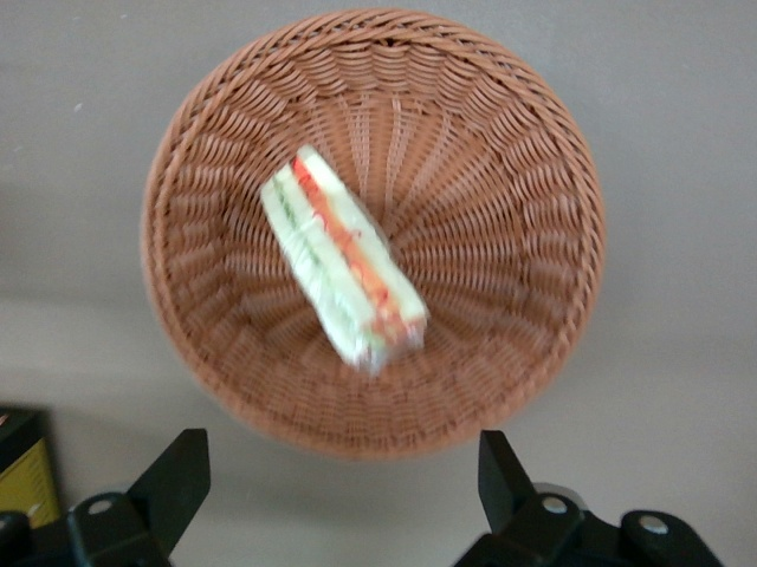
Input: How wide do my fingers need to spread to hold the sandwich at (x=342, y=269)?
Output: 53mm
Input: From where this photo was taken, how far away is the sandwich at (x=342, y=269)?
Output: 245mm
